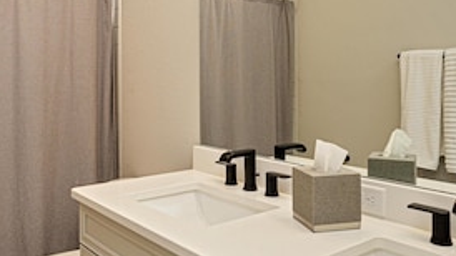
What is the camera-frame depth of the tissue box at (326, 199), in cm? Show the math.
Opposite edges: (291, 199), (361, 199)
Actual size across the line of sight ≈ 17.7 cm
Size in the image = 361 − 291 = 70 px
Focal length ≈ 450 px
Depth = focal length × actual size / size in the image = 450 × 17.7 / 70 = 113.8 cm
